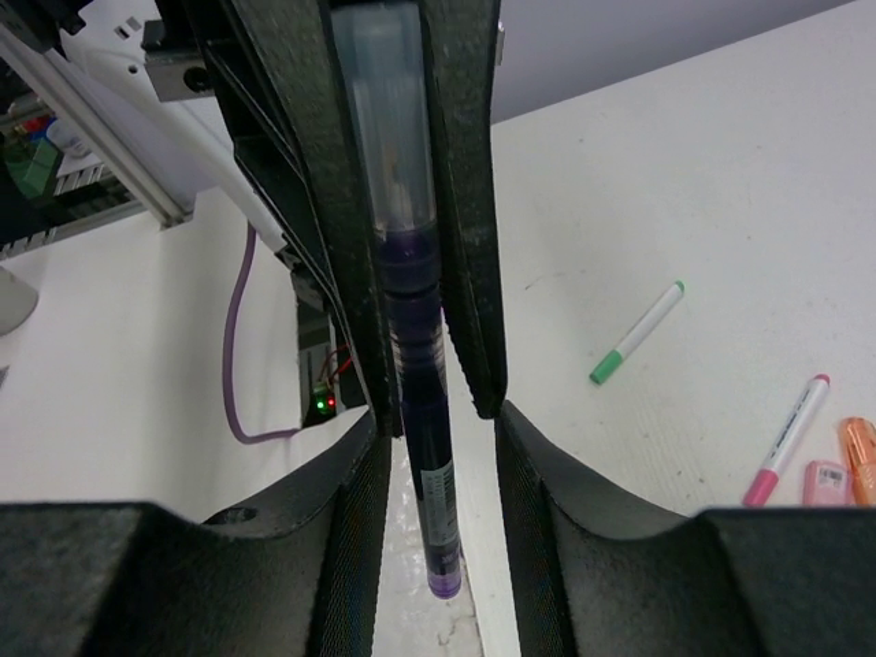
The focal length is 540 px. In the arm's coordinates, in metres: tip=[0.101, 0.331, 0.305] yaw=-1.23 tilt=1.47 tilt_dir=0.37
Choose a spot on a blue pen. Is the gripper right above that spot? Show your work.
Blue pen: pixel (378, 41)
Spot straight below the gripper: (443, 401)
Error right in the image ≈ 0.017 m, after correcting for the viewing angle (in raw pixels, the point is left of the landing spot)
Error up in the image ≈ 0.001 m
Image right, in the arm's axes = (cos(yaw), sin(yaw)) = (cos(-1.23), sin(-1.23)) = (0.334, -0.942)
Image up, in the arm's axes = (-sin(yaw), cos(yaw)) = (0.942, 0.334)
Move = error right · image right + error up · image up = 0.017 · (0.334, -0.942) + 0.001 · (0.942, 0.334) = (0.007, -0.016) m
Goal = tip + move = (0.101, 0.331) + (0.007, -0.016) = (0.108, 0.315) m
Length of the move = √(0.007² + (-0.016)²) = 0.017 m
Lined up (within 0.02 m)? 0.017 < 0.02, so yes
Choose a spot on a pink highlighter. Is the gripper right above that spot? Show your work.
Pink highlighter: pixel (826, 486)
Spot straight below the gripper: (443, 401)
Error right in the image ≈ 0.196 m
Error up in the image ≈ 0.049 m, after correcting for the viewing angle (in raw pixels, the point is below the landing spot)
Image right, in the arm's axes = (cos(yaw), sin(yaw)) = (cos(-1.23), sin(-1.23)) = (0.334, -0.942)
Image up, in the arm's axes = (-sin(yaw), cos(yaw)) = (0.942, 0.334)
Move = error right · image right + error up · image up = 0.196 · (0.334, -0.942) + 0.049 · (0.942, 0.334) = (0.112, -0.168) m
Goal = tip + move = (0.101, 0.331) + (0.112, -0.168) = (0.213, 0.163) m
Length of the move = √(0.112² + (-0.168)²) = 0.202 m
Lined up (within 0.02 m)? 0.202 ≥ 0.02, so no
